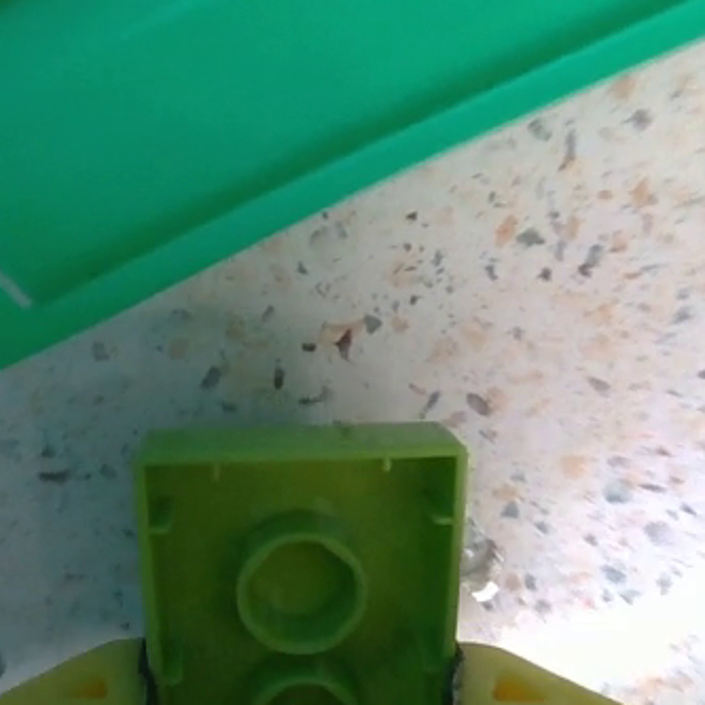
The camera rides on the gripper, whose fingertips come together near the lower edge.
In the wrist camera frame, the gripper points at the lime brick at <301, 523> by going up.
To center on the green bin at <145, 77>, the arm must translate left.
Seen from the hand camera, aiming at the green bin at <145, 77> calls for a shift up.
